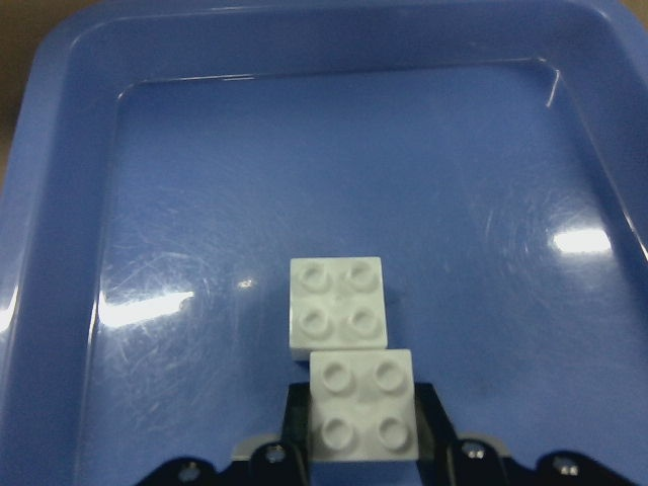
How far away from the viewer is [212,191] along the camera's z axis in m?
0.20

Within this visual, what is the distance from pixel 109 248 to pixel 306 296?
8.6 centimetres

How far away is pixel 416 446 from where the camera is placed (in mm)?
127

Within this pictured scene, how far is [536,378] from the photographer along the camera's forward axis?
0.545ft

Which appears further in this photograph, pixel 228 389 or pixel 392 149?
pixel 392 149

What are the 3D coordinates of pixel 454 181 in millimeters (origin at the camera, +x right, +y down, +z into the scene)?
(54, -25, 204)

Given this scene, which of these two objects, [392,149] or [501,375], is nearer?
[501,375]

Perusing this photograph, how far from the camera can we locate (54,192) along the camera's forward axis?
17.2cm

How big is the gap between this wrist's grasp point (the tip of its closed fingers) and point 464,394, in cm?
3.7

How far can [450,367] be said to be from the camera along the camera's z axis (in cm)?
16.8

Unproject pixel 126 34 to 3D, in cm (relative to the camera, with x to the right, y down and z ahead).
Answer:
(-9.1, -9.2, 20.8)

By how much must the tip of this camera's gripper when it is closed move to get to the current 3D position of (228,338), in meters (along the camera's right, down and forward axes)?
(-0.048, -0.024, 0.011)

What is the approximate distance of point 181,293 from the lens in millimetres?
178

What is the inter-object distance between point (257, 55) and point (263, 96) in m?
0.02

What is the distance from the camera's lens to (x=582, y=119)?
22.1 centimetres

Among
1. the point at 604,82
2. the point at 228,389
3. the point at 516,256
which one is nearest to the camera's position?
the point at 228,389

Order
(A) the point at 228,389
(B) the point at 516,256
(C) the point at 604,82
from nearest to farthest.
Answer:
(A) the point at 228,389 → (B) the point at 516,256 → (C) the point at 604,82

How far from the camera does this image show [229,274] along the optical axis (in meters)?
0.18

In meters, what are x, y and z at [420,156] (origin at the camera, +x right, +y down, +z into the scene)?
(0.041, -0.037, 0.210)

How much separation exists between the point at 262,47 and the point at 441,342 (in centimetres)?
15.5

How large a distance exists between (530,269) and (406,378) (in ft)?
0.25

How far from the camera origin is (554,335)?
0.569ft

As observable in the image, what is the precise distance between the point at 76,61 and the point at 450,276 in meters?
0.18

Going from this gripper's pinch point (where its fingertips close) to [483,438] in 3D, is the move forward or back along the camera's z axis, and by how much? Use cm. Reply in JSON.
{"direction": "back", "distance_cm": 4.6}

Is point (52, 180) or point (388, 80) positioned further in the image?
point (388, 80)

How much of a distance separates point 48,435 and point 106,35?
0.16 metres

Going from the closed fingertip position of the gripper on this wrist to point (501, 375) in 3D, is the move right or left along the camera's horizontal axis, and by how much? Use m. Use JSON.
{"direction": "right", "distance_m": 0.050}
